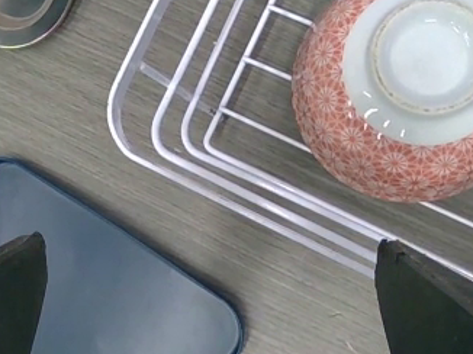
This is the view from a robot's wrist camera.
Side of the red patterned bowl seen at x=417, y=67 the gripper is on (as seen in the image): left
The sideways direction that takes the gripper toward the blue lid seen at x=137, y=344 is left.
For the blue lid versus the red patterned bowl seen at x=417, y=67 in the camera frame, the vertical direction is down.
